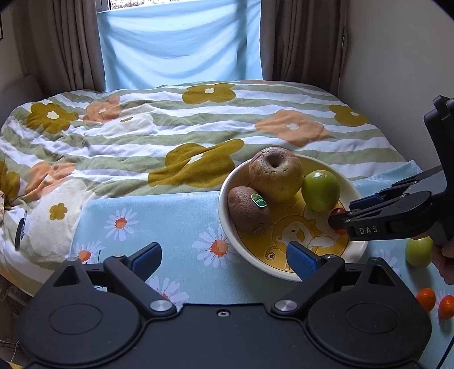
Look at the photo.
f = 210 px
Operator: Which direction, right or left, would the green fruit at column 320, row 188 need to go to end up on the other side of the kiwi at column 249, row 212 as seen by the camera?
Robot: Left.
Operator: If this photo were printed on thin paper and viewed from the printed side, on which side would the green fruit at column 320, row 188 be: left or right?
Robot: Right.
